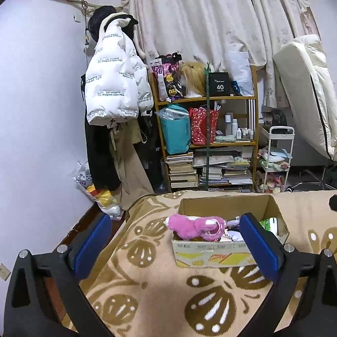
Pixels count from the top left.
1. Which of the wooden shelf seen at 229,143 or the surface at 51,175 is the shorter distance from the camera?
surface at 51,175
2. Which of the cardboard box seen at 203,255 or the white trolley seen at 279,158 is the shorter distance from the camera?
cardboard box
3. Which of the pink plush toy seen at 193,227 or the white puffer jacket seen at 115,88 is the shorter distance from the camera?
pink plush toy
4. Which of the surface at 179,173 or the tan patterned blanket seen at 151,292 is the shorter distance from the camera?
tan patterned blanket seen at 151,292
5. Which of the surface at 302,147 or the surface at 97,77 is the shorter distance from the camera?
surface at 97,77
